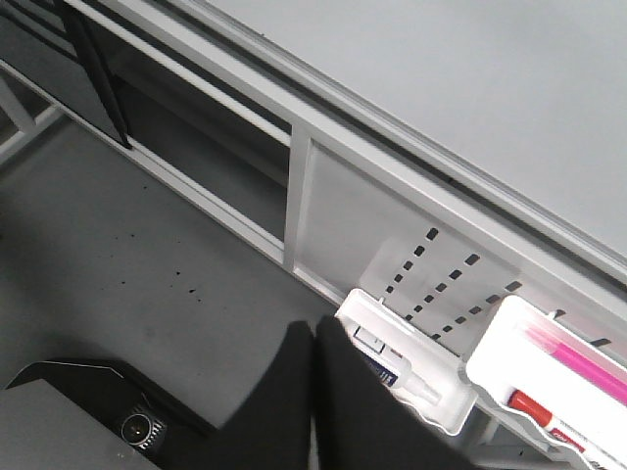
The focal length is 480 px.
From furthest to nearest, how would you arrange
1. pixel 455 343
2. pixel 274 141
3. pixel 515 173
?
pixel 455 343 > pixel 274 141 > pixel 515 173

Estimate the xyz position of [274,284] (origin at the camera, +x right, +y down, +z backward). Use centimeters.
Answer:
(-10.0, 14.1, -112.7)

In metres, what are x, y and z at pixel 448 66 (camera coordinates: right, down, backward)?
(0.073, -0.088, -0.269)

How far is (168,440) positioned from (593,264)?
0.762 m

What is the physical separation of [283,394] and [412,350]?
55.8 cm

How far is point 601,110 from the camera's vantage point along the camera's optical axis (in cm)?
23.7

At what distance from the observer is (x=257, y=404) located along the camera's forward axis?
77mm

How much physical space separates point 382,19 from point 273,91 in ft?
0.460

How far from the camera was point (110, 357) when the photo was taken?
103.2 centimetres

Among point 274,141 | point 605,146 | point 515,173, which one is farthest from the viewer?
point 274,141

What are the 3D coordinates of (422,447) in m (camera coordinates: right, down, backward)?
(0.014, 0.030, -0.065)

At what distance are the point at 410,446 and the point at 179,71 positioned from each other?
0.457m

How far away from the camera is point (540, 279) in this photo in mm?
363

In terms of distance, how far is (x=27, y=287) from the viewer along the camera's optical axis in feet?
3.578

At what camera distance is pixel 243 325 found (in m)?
1.082

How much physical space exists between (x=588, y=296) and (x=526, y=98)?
0.556 ft

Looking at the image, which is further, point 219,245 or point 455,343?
point 219,245

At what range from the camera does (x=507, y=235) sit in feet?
1.163

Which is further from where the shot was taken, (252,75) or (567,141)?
(252,75)

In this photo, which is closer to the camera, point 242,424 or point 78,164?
point 242,424

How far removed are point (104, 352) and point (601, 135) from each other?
104.3 centimetres

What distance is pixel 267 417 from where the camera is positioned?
74 millimetres

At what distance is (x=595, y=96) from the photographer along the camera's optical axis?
234mm
